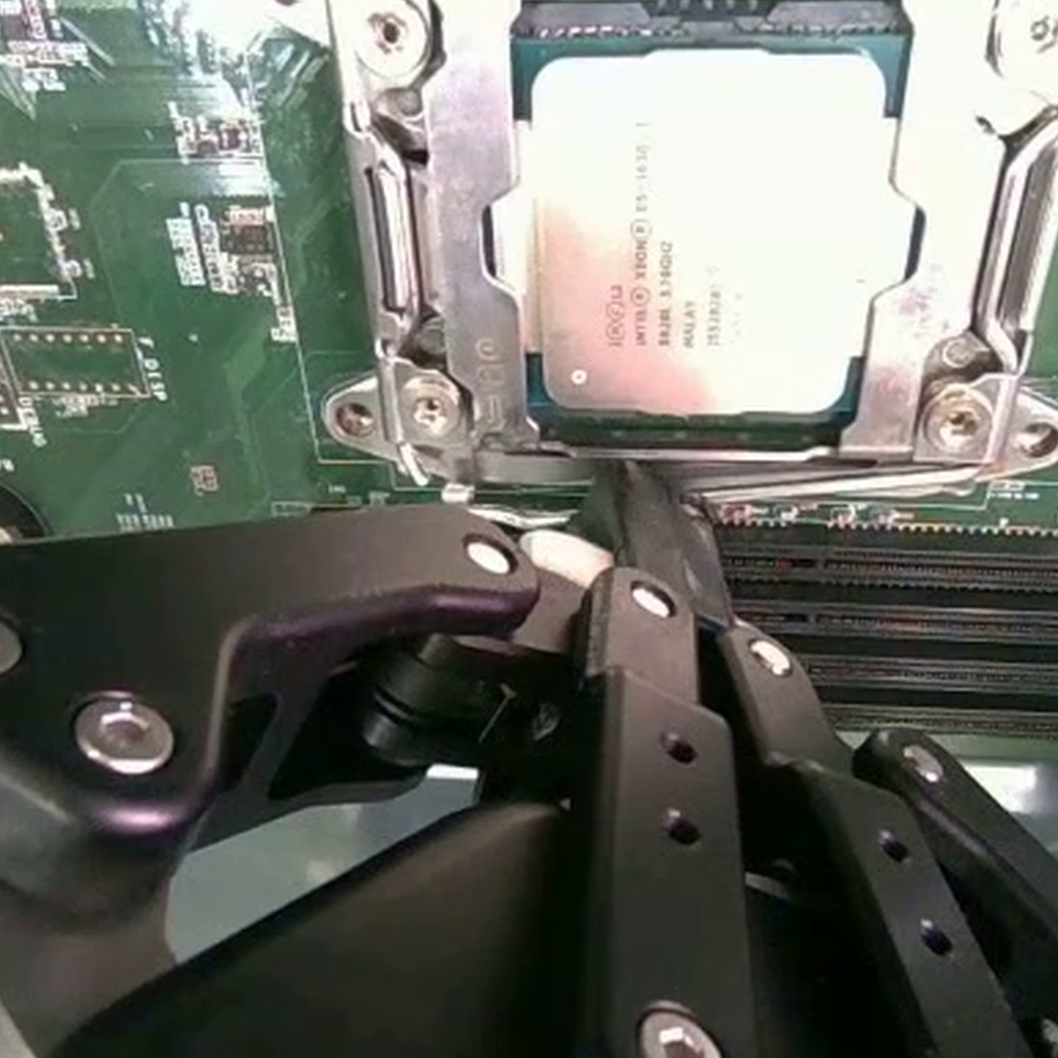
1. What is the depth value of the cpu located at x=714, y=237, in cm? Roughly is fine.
13 cm.
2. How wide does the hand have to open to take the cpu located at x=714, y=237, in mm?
45 mm.
